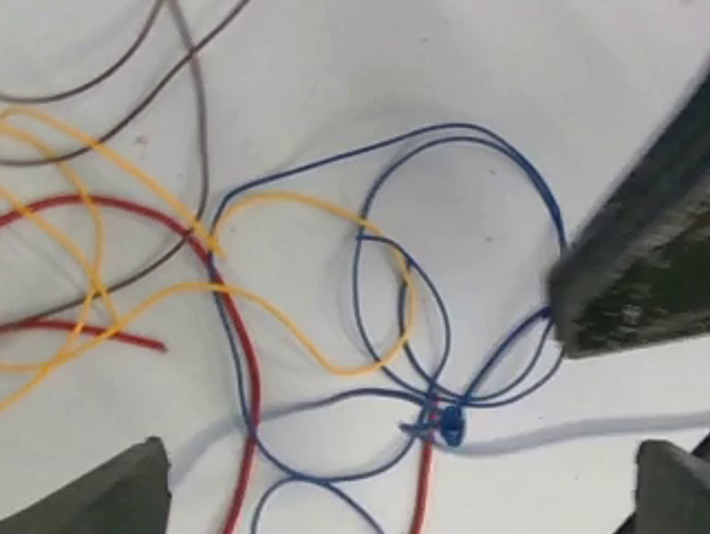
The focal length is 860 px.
**Question:** Give the depth of pixel (708, 159) relative to the camera.
1: 13 cm
2: 9 cm
**Answer:** 1

**Question:** Quick one: how much further out is pixel (620, 398) than pixel (120, 460)?
1: 24 cm
2: 45 cm
**Answer:** 1

**Question:** Camera-to-pixel (466, 418) range?
1: 25 cm
2: 35 cm
**Answer:** 2

**Question:** What is the distance between the camera and pixel (660, 287)?
1: 14 cm
2: 20 cm
3: 41 cm
4: 29 cm
**Answer:** 1

**Question:** Tell me the distance from the viewpoint to pixel (671, 499).
1: 3 cm
2: 5 cm
3: 12 cm
4: 8 cm
**Answer:** 3

**Question:** Camera-to-pixel (603, 347) range?
1: 15 cm
2: 28 cm
**Answer:** 1

**Question:** How far off is pixel (660, 287) from pixel (120, 460)?
1: 9 cm
2: 6 cm
**Answer:** 1

